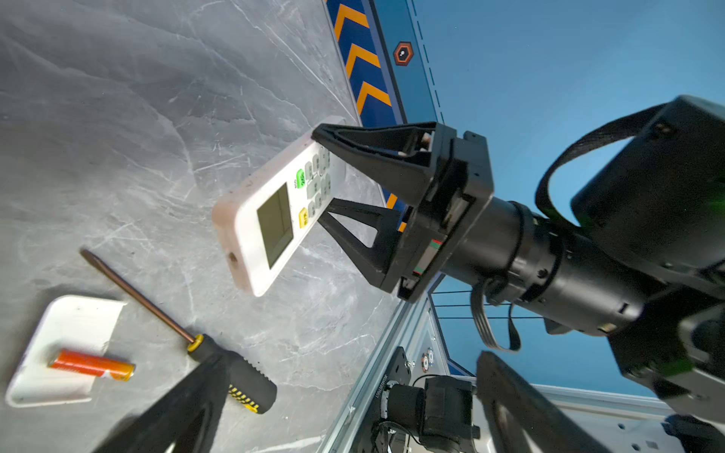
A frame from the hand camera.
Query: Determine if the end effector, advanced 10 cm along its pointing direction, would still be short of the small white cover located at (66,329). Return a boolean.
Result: False
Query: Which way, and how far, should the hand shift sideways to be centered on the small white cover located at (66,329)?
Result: The lateral move that lines the hand up with the small white cover located at (66,329) is 17.8 cm left.
